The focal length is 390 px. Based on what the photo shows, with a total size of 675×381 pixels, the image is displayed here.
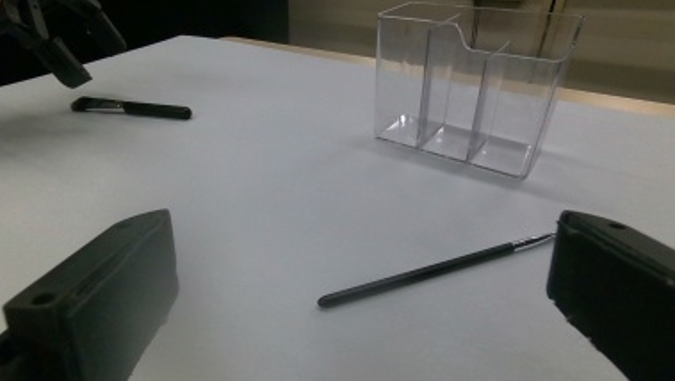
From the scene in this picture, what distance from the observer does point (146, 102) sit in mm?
421

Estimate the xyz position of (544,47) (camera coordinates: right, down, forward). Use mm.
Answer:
(149, -104, 284)

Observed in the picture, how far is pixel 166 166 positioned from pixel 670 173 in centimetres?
38.0

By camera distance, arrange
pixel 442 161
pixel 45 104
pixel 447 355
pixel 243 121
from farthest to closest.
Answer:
pixel 45 104
pixel 243 121
pixel 442 161
pixel 447 355

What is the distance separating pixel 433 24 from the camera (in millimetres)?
262

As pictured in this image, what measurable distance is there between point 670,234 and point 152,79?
0.528 metres

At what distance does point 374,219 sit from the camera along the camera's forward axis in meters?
0.248

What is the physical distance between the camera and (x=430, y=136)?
1.005 ft

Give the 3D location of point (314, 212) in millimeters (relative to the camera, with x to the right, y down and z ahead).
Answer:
(-15, 15, 255)

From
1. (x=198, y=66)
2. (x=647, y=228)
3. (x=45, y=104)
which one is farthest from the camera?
(x=198, y=66)

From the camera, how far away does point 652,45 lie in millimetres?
1190

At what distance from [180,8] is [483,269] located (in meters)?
1.170

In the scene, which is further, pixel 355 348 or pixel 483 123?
pixel 483 123

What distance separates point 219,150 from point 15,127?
0.230m

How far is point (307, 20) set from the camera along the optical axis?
1.689 m

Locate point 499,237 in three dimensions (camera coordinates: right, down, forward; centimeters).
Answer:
(9.6, 2.8, 23.2)

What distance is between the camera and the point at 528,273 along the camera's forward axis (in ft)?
0.683

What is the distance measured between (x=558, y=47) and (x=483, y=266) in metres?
0.174

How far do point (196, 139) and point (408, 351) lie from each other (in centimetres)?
26.2

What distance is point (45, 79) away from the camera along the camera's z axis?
19.56 inches

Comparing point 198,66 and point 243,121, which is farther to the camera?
point 198,66

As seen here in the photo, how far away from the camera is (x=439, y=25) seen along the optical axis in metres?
0.261

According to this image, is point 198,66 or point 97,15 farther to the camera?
point 198,66
